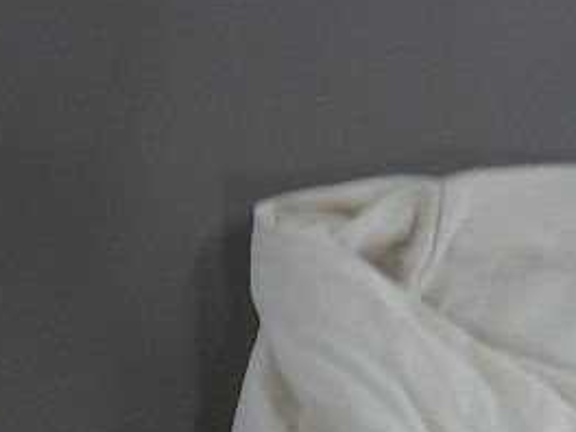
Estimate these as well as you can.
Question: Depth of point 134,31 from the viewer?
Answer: The depth is 312 mm.

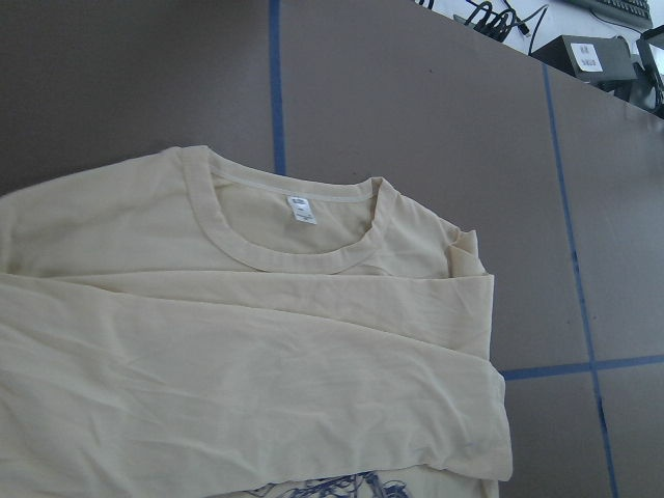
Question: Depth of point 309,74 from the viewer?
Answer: The depth is 425 mm.

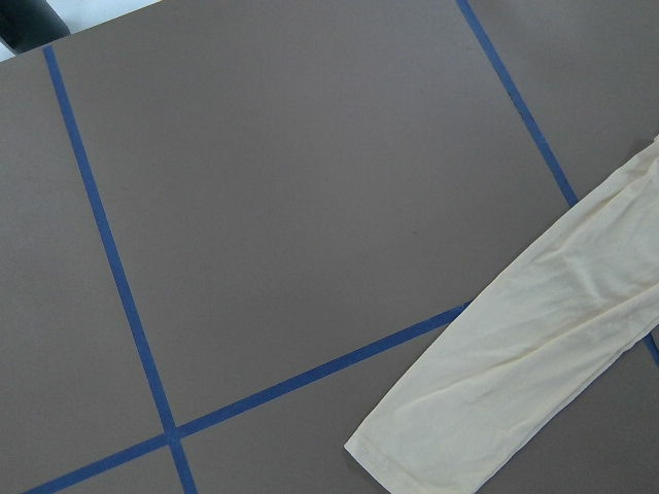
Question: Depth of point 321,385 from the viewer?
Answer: The depth is 404 mm.

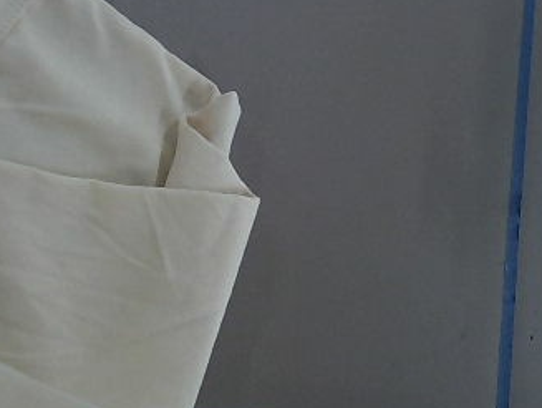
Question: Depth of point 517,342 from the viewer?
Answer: The depth is 442 mm.

